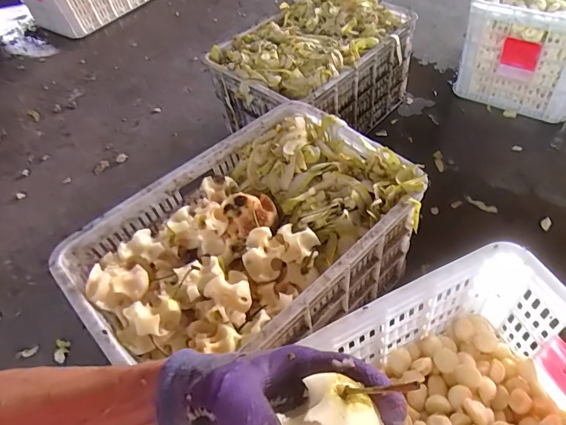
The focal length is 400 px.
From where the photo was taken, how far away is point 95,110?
55.32 inches

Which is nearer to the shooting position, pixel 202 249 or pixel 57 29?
pixel 202 249

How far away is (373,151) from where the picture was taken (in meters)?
0.705

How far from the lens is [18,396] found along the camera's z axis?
1.012ft

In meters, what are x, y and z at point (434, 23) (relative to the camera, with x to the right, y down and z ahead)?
(0.602, -0.750, 1.475)

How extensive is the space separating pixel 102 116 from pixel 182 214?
2.803 feet

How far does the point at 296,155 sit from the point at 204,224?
210mm

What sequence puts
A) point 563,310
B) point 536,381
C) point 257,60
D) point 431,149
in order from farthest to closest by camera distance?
point 431,149
point 257,60
point 536,381
point 563,310

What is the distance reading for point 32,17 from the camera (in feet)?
6.171

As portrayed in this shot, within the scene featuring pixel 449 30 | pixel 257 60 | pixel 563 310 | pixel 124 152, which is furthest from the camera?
pixel 449 30

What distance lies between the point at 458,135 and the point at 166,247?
86.3 cm

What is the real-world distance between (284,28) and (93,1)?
3.634ft

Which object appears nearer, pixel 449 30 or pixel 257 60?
pixel 257 60

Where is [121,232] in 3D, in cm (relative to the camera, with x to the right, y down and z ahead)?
(-26.8, 3.2, 71.3)

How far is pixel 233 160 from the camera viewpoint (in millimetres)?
794

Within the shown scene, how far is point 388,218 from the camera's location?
23.98 inches

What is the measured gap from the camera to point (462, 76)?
45.36 inches

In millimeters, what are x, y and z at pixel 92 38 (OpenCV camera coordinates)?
(-773, -722, 1707)

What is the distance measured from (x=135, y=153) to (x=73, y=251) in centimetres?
60.1

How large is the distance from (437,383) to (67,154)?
47.13 inches

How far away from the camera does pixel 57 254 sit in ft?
2.143

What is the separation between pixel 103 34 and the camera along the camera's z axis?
1781 mm

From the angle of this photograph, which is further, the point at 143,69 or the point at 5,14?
the point at 5,14
